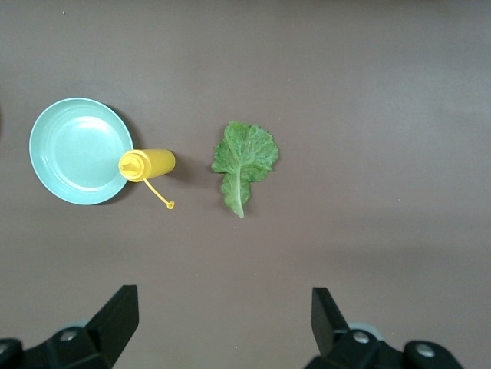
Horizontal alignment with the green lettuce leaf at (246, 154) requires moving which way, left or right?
Right
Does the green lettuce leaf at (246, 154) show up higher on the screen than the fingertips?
Yes
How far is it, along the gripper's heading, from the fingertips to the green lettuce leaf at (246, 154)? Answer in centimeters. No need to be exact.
39 centimeters
